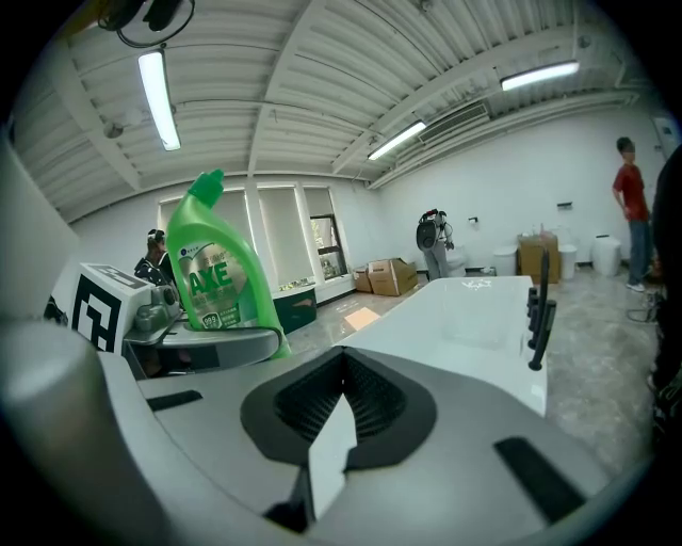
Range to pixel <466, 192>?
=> Roughly 241.9 cm.
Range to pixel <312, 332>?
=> Roughly 207.2 cm.
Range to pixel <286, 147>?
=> Roughly 215.2 cm.
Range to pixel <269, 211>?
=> Roughly 274.3 cm.
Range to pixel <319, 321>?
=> Roughly 236.0 cm.
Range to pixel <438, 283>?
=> Roughly 112.5 cm.
